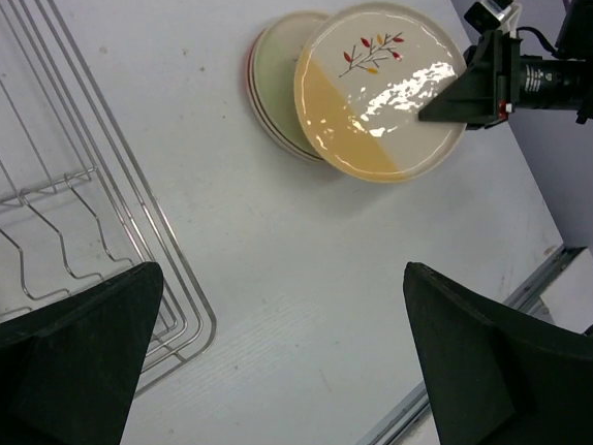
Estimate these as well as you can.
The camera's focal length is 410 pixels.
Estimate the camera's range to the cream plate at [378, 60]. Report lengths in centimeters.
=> The depth is 45.8 cm.
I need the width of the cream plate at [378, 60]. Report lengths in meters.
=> The cream plate at [378, 60]: about 0.168 m.
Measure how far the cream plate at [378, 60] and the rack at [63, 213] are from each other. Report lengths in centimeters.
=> About 37.0 cm.
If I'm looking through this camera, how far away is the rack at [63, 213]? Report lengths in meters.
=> The depth is 0.383 m.
